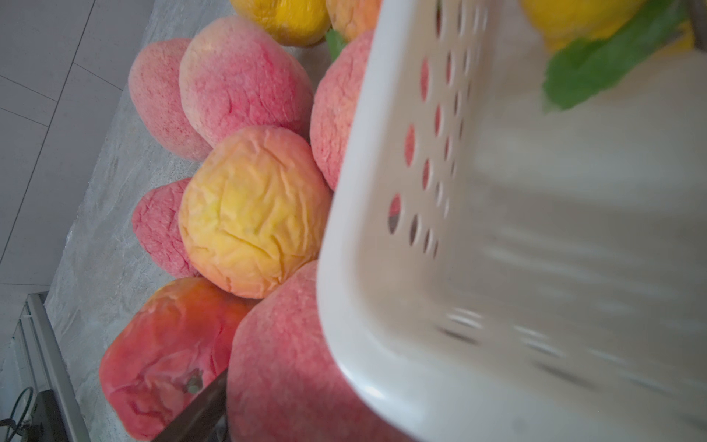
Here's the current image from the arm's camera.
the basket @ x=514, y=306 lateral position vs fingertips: 6.6 cm to the right
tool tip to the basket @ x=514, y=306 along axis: 1.3 cm
